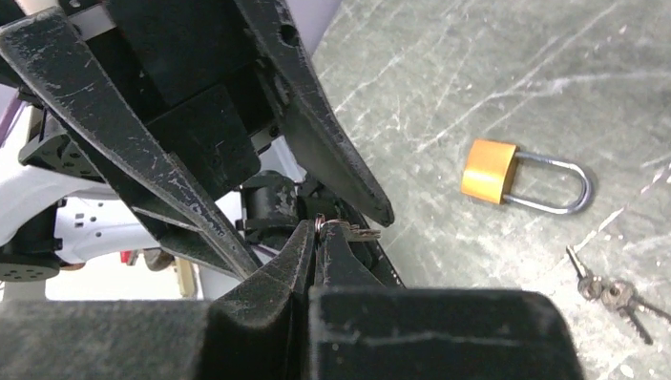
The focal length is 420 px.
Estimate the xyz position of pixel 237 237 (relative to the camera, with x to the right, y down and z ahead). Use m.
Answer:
(-0.034, 0.016, 0.142)

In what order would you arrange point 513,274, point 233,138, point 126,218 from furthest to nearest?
point 126,218 > point 513,274 > point 233,138

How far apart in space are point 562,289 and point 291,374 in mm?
349

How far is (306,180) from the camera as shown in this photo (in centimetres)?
63.2

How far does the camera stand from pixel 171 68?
6.01 inches

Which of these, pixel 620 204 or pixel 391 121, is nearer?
pixel 620 204

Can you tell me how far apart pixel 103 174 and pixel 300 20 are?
1.908ft

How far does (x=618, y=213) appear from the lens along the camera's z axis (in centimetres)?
31.8

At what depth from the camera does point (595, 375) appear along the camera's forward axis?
31.9 centimetres

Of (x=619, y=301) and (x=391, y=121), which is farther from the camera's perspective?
(x=391, y=121)

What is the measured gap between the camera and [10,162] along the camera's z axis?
0.29 metres

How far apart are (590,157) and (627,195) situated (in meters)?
0.04

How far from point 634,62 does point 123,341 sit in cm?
39.8

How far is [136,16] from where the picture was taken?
0.459 feet

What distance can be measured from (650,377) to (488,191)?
0.597 feet

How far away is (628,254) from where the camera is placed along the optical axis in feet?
1.01

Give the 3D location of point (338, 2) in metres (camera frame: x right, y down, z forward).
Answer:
(0.005, -0.307, 0.668)

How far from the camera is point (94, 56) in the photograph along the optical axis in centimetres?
13.4

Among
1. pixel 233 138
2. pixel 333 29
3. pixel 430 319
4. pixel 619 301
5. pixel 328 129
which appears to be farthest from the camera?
pixel 333 29

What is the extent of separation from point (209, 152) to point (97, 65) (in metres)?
0.06

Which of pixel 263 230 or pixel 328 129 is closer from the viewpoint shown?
pixel 328 129

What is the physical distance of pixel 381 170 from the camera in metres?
0.53

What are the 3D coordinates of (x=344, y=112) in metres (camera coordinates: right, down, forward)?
(0.013, -0.115, 0.611)
